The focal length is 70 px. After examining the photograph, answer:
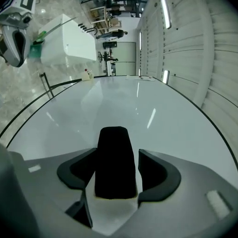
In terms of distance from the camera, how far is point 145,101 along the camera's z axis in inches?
9.01

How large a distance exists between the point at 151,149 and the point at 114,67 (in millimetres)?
6466

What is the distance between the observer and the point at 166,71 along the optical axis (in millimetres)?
1362

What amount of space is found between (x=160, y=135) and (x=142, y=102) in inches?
5.23

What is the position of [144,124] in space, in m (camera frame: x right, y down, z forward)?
(0.055, 0.011, 0.150)

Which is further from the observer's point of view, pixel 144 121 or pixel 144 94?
pixel 144 94

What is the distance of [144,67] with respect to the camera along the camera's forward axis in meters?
3.608

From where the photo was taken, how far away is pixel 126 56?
4258mm

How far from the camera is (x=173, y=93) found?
0.286 meters

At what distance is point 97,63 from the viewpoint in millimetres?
2929

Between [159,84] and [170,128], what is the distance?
0.418 metres

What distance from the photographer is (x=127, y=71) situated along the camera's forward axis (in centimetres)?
492.7

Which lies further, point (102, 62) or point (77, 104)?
point (102, 62)

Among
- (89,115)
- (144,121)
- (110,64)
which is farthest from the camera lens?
(110,64)

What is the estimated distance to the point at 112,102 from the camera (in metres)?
0.231

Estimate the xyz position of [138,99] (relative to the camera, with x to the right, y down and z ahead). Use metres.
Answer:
(0.070, -0.069, 0.239)

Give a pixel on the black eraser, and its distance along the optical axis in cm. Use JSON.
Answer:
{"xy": [115, 163], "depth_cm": 9.4}

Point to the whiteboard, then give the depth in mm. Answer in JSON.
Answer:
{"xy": [122, 105], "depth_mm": 216}

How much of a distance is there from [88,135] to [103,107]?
0.104 m
